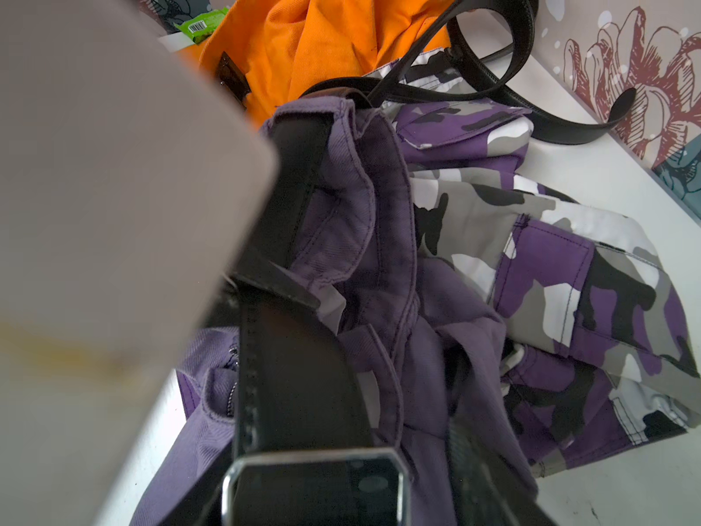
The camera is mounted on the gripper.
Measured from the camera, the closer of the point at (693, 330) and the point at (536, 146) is the point at (693, 330).
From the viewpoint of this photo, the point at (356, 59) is 343 mm away.
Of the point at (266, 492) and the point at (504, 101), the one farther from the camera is the point at (504, 101).
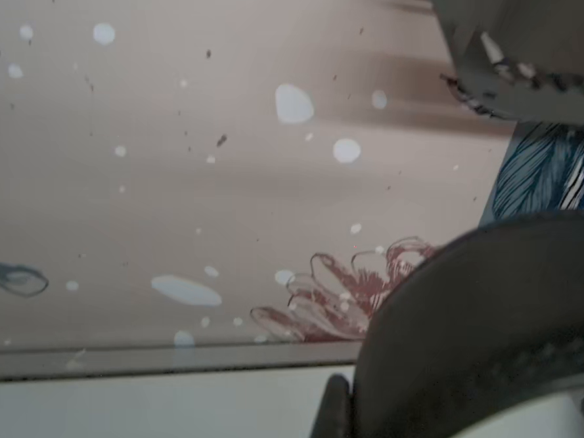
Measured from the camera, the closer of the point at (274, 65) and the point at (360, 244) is the point at (274, 65).
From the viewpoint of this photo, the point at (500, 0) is 150 mm away.
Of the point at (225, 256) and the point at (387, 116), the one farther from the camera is the point at (225, 256).
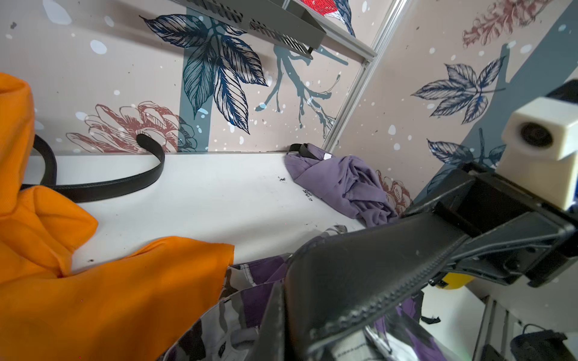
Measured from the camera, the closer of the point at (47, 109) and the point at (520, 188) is the point at (520, 188).
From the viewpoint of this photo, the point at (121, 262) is 279 mm away.
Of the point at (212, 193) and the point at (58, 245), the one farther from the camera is the point at (212, 193).
